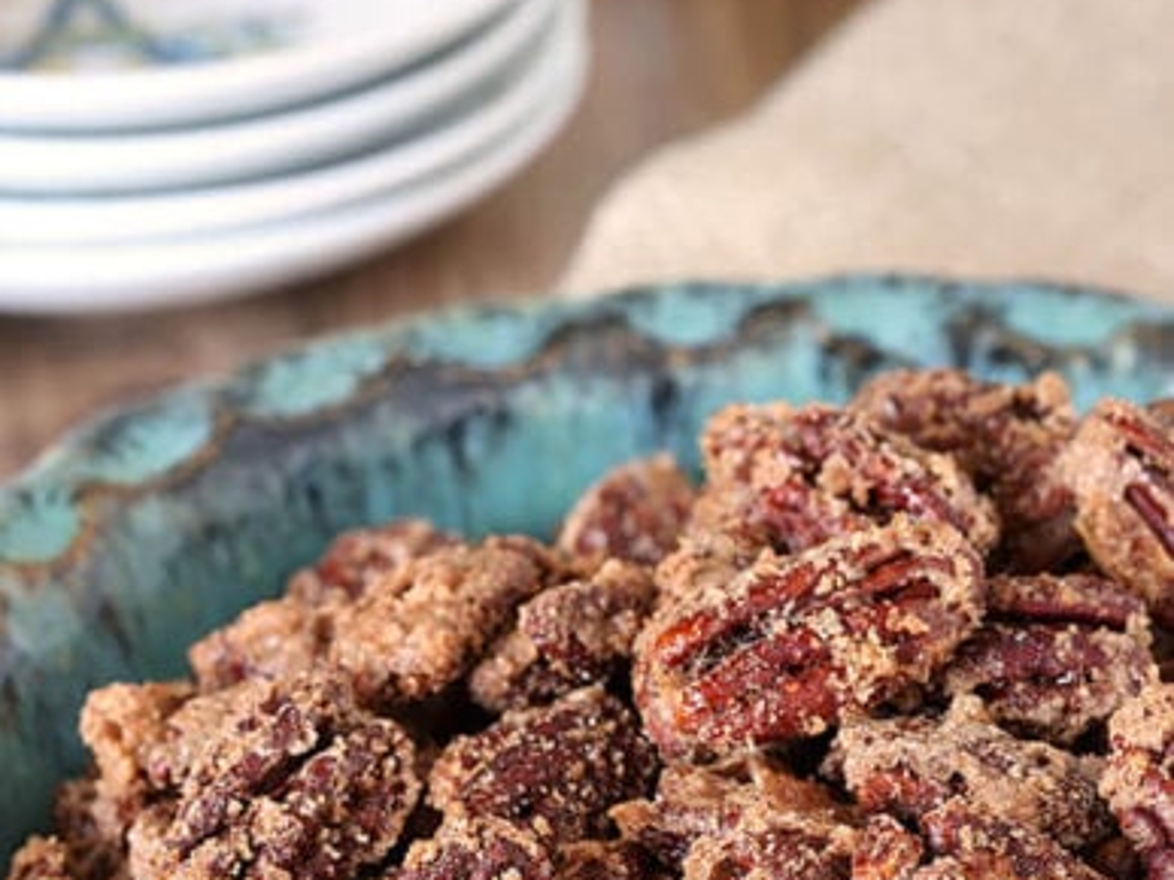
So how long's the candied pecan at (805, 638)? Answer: 3.4cm end to end.
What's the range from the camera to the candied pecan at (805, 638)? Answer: Estimated at 36.7cm.
